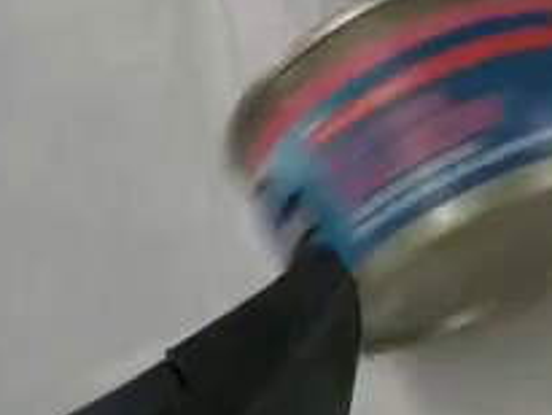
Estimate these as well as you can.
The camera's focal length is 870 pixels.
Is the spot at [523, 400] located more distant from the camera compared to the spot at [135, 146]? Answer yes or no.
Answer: No.
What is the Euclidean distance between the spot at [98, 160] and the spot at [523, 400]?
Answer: My estimate is 14.6 cm.
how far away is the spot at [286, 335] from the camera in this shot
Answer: It's 8.2 cm away.
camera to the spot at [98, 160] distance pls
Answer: Roughly 27.6 cm from the viewpoint.
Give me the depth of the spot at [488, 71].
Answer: Approximately 14.6 cm.
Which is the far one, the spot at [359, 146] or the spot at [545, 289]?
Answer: That would be the spot at [545, 289].
